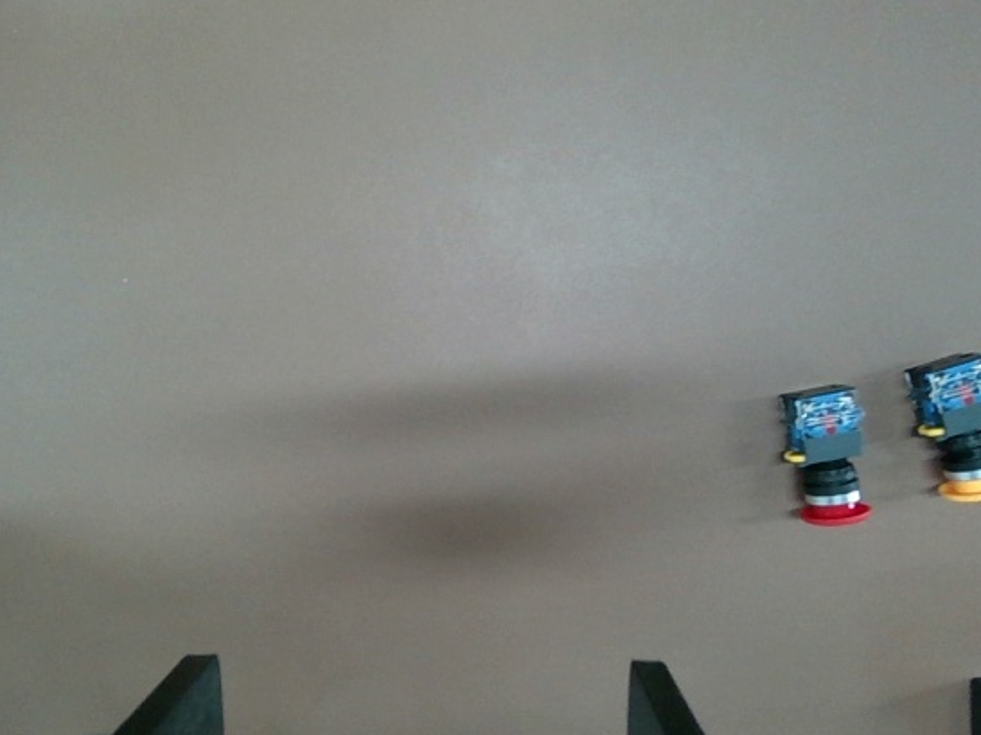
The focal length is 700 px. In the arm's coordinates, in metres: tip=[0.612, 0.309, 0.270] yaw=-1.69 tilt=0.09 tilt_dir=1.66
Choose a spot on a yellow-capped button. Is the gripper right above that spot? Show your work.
Yellow-capped button: at (969, 433)
Going straight down, the gripper lands at: (494, 460)
Error right in the picture ≈ 0.271 m
Error up in the picture ≈ 0.019 m
Picture right, in the arm's axes = (cos(yaw), sin(yaw)) = (cos(-1.69), sin(-1.69)) = (-0.119, -0.993)
Picture up, in the arm's axes = (-sin(yaw), cos(yaw)) = (0.993, -0.119)
Move = error right × picture right + error up × picture up = 0.271 × (-0.119, -0.993) + 0.019 × (0.993, -0.119) = (-0.013, -0.271) m
Goal = tip + move = (0.612, 0.309) + (-0.013, -0.271) = (0.599, 0.038) m
Distance to move = √((-0.013)² + (-0.271)²) = 0.271 m
Lined up (within 0.02 m)? 0.271 ≥ 0.02, so no
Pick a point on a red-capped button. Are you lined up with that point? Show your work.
Red-capped button: at (830, 457)
Going straight down, the gripper lands at: (494, 460)
Error right in the picture ≈ 0.194 m
Error up in the picture ≈ 0.007 m
Picture right, in the arm's axes = (cos(yaw), sin(yaw)) = (cos(-1.69), sin(-1.69)) = (-0.119, -0.993)
Picture up, in the arm's axes = (-sin(yaw), cos(yaw)) = (0.993, -0.119)
Move = error right × picture right + error up × picture up = 0.194 × (-0.119, -0.993) + 0.007 × (0.993, -0.119) = (-0.016, -0.193) m
Goal = tip + move = (0.612, 0.309) + (-0.016, -0.193) = (0.596, 0.116) m
Distance to move = √((-0.016)² + (-0.193)²) = 0.194 m
Lined up (within 0.02 m)? 0.194 ≥ 0.02, so no
